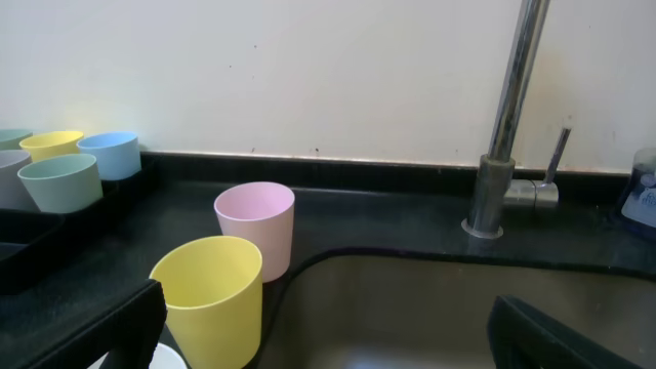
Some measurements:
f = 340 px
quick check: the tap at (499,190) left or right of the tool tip right
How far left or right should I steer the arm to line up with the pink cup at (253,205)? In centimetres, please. left 8.1 cm
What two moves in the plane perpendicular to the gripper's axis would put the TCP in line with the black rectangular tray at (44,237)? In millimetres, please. left 294 mm, down 131 mm
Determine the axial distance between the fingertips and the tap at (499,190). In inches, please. 10.5 in
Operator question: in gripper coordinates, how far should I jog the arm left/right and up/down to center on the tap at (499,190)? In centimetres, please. right 19.1 cm, down 10.5 cm
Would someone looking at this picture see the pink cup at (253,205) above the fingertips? yes
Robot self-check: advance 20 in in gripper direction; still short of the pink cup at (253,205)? no
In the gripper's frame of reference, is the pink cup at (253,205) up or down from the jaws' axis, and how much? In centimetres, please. down 10.8 cm
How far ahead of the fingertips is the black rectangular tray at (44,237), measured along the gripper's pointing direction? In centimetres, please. 20.3 cm
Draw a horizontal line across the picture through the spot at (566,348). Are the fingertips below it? no
